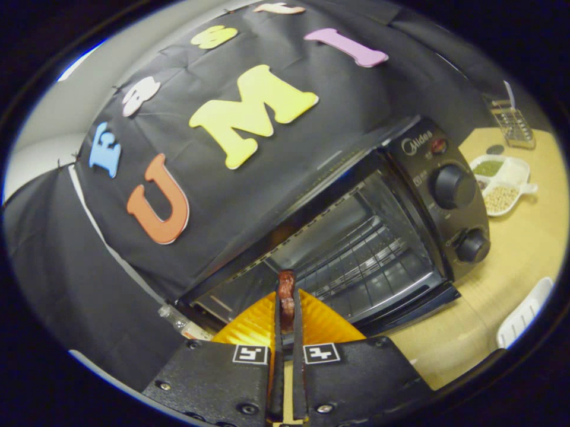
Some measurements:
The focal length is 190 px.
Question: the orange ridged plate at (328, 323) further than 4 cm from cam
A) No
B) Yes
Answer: B) Yes

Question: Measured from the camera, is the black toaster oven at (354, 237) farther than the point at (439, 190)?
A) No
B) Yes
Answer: B) Yes

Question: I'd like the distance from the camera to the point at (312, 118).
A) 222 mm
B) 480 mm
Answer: B) 480 mm

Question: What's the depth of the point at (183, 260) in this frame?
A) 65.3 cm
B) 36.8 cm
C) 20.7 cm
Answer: A) 65.3 cm

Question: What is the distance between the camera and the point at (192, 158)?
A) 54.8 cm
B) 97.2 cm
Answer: A) 54.8 cm

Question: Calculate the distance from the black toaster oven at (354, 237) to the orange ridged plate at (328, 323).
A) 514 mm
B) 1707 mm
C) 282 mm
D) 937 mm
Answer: C) 282 mm

